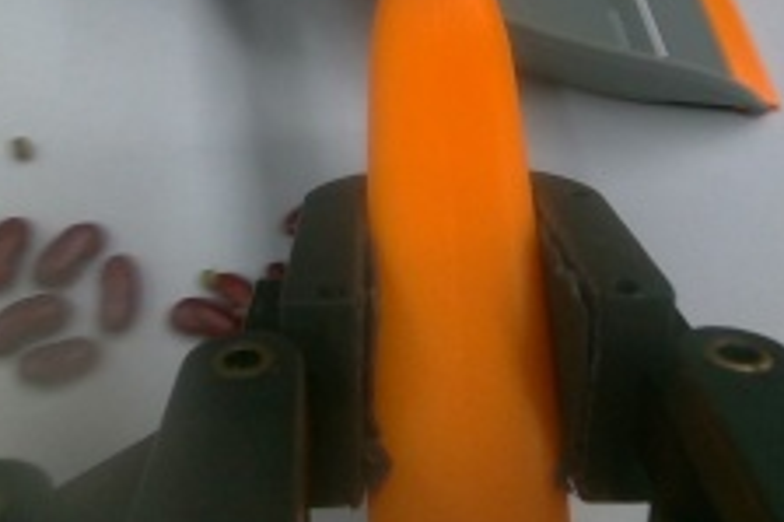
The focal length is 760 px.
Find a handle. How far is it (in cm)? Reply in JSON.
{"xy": [446, 1], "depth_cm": 9.1}
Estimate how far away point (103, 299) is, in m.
0.151
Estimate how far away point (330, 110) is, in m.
0.183
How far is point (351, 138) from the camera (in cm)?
18.0
